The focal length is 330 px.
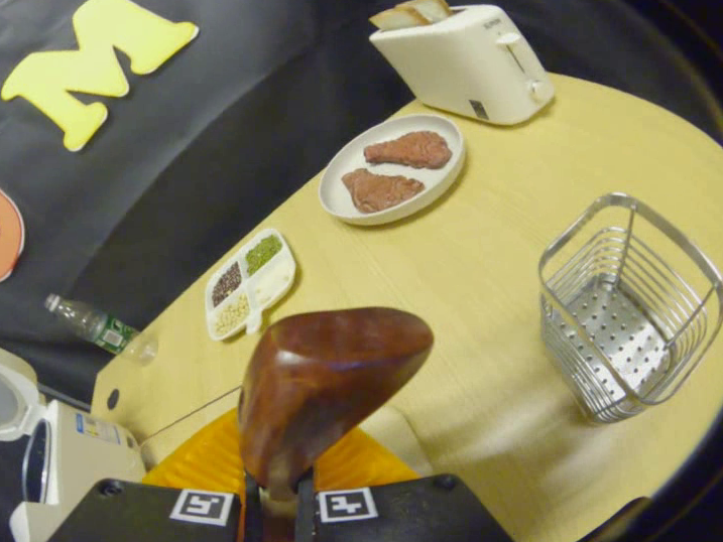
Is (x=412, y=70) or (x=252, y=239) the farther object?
(x=252, y=239)

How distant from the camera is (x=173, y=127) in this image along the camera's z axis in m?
0.45

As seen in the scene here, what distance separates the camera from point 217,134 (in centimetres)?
49.3

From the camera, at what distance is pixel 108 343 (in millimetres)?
407

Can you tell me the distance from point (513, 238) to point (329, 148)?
17.53 inches

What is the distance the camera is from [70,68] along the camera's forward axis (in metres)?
0.29

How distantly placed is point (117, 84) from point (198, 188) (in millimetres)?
296

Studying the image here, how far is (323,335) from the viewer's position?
0.06 m

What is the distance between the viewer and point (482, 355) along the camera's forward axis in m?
0.23

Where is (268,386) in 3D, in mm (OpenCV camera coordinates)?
(-18, 28, 62)

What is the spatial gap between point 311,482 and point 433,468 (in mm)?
151

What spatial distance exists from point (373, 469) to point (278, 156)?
590mm

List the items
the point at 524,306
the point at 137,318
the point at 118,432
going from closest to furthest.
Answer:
1. the point at 524,306
2. the point at 118,432
3. the point at 137,318

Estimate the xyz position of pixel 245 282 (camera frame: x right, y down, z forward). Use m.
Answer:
(-0.164, 0.019, 0.444)

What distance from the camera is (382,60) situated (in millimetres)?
537

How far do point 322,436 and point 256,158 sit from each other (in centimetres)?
58.2

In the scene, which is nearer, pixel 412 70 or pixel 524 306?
pixel 524 306

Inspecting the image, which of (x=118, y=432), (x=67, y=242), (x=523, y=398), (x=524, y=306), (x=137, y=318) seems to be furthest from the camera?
(x=137, y=318)

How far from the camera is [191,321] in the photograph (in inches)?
18.92

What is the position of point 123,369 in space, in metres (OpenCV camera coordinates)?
(-0.488, 0.244, 0.523)

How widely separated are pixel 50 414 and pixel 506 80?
27.06 inches

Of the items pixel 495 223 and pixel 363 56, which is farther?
pixel 363 56

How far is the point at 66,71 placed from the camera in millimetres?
291
